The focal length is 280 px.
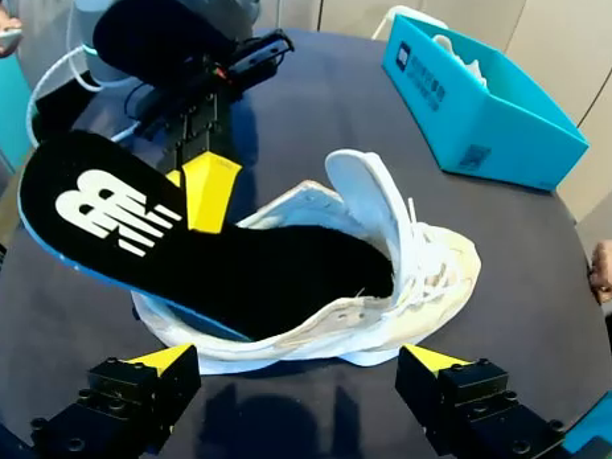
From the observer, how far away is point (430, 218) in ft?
1.028

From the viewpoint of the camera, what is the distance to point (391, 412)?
195 mm

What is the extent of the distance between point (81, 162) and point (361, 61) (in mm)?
631

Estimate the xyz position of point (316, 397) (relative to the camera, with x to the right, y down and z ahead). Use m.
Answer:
(0.009, 0.138, 0.200)

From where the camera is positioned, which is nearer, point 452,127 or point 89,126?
point 452,127

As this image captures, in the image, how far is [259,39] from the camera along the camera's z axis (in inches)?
5.22

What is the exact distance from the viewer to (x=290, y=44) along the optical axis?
0.134 metres

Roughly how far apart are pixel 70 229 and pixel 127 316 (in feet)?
0.591

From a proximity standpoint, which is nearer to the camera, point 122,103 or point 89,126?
point 89,126

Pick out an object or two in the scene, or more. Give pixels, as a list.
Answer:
- shoe (426, 271)

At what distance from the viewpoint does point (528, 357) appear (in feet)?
0.732

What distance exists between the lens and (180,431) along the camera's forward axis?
0.553ft

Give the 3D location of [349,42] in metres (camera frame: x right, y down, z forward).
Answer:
(0.120, -0.508, 0.628)

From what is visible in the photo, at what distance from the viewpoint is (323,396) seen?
20.1 centimetres

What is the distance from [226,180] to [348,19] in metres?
1.949

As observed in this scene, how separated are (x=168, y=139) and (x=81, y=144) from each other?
7.5cm

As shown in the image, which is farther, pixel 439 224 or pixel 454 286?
pixel 439 224

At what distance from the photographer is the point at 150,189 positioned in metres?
0.114
